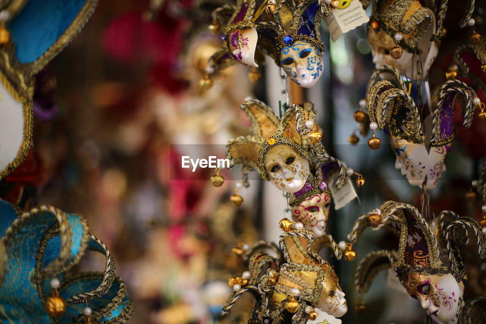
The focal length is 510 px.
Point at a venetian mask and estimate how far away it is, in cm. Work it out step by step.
Pixel: (406, 57)
Opposite edges: (371, 49), (436, 54)
Size in pixels = sqrt((436 - 371)^2 + (54 - 49)^2) = 65 px
Physical size ≈ 6.3 cm
Distance from the camera = focal length * physical size / size in pixels = 510 * 6.3 / 65 = 49.4 cm
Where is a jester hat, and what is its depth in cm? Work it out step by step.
Pixel: (269, 135)
Opposite edges: (227, 157), (312, 113)
Size in pixels = sqrt((312 - 227)^2 + (157 - 113)^2) = 96 px
Physical size ≈ 8.7 cm
Distance from the camera = focal length * physical size / size in pixels = 510 * 8.7 / 96 = 46.2 cm
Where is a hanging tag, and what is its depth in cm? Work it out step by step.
Pixel: (343, 194)
Opposite edges: (334, 209), (352, 183)
Size in pixels = sqrt((352 - 334)^2 + (209 - 183)^2) = 32 px
Physical size ≈ 3.0 cm
Distance from the camera = focal length * physical size / size in pixels = 510 * 3.0 / 32 = 47.8 cm
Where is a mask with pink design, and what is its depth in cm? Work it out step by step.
Pixel: (411, 125)
Opposite edges: (388, 67), (442, 173)
Size in pixels = sqrt((442 - 388)^2 + (173 - 67)^2) = 119 px
Physical size ≈ 11.1 cm
Distance from the camera = focal length * physical size / size in pixels = 510 * 11.1 / 119 = 47.6 cm
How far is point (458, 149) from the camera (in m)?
0.55
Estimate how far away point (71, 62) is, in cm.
64.6
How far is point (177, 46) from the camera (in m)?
0.66
